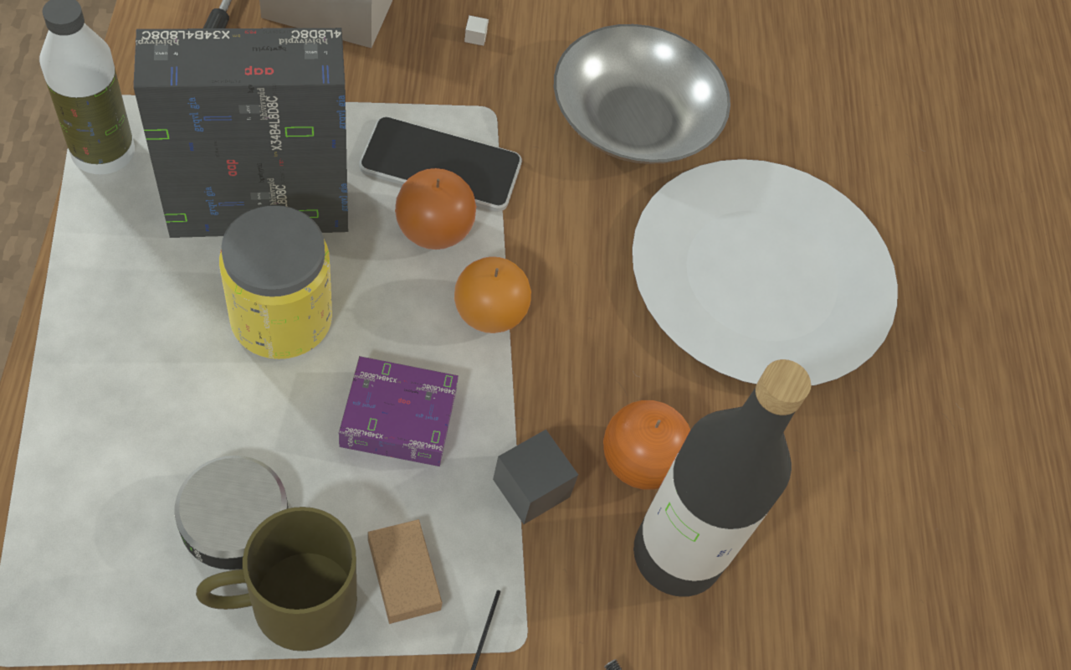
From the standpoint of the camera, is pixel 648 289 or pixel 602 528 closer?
pixel 602 528

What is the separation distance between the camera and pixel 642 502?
3.358 ft

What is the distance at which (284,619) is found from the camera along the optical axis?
86.1cm

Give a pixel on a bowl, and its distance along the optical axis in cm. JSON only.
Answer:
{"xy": [641, 93], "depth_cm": 124.7}

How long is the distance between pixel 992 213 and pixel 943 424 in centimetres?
25.9

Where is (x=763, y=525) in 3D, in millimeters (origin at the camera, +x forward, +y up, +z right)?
(1026, -160, 192)

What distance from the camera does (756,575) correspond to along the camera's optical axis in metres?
1.003

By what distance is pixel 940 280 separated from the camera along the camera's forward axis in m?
1.178

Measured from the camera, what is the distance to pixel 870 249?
1.170 m

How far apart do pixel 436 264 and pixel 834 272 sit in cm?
37.8

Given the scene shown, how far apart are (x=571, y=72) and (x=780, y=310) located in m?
0.319

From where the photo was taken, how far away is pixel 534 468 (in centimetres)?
97.5

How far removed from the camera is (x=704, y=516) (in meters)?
0.851

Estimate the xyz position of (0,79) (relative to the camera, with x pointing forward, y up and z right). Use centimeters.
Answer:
(218.9, 45.7, -95.9)

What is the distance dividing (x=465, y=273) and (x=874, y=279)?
393 millimetres

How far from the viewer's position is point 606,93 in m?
1.241

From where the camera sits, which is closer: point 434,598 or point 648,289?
point 434,598

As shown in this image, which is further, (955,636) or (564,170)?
(564,170)
